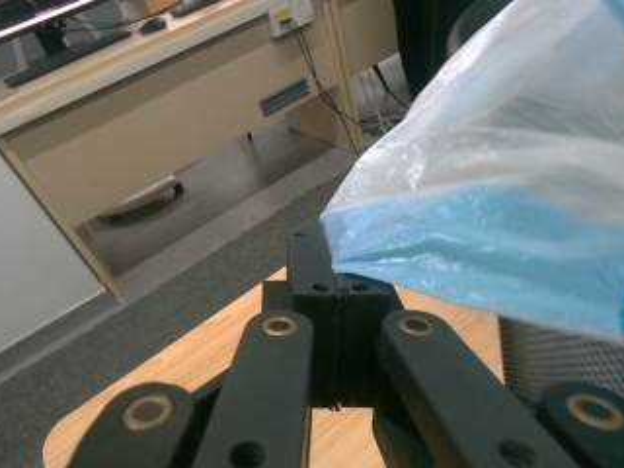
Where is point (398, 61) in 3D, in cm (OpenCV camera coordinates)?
(49.3, -99.6, 247.9)

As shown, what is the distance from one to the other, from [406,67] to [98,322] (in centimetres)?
139.7

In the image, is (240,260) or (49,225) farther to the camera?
(240,260)

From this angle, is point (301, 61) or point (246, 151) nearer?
point (301, 61)

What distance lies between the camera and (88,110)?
3.937 feet

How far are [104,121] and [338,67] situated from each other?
883 millimetres

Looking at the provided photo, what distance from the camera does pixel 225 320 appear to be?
0.45m

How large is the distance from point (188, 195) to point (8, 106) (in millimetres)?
907

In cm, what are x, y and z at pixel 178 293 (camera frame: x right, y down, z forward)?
(-46.1, 20.4, 142.1)

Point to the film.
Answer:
(527,205)

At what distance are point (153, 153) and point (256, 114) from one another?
0.40 m

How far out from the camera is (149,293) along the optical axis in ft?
4.79

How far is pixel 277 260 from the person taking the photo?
143.4cm

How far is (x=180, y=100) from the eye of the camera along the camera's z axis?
4.415 ft

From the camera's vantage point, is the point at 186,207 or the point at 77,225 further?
the point at 186,207

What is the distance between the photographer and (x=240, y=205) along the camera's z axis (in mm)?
1758

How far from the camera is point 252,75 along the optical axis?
1455 millimetres

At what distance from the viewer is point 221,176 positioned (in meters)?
2.01
